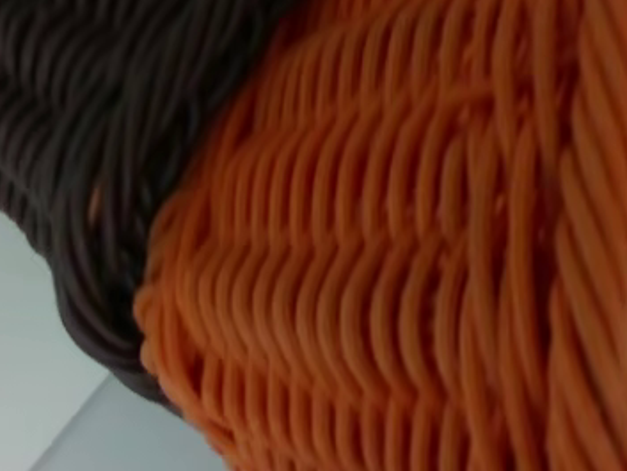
> Which object has the greater depth, the point at (50, 2) or the point at (167, 345)?
The point at (50, 2)
> I'd like to know which is nearer the camera: the point at (31, 144) or the point at (167, 361).
The point at (167, 361)
> So how far away from us is the point at (70, 263) in this picture? (Unit: centimeters) Round it. Say it as you would aloud.
Twenty centimetres
> Which one is less deep in the scene, the point at (48, 139) or the point at (183, 365)?
The point at (183, 365)
> Let me check the distance from the point at (167, 345) to the point at (50, 2). (Unit: centimeters) Round it. Say it as you would aloud.
Eight centimetres
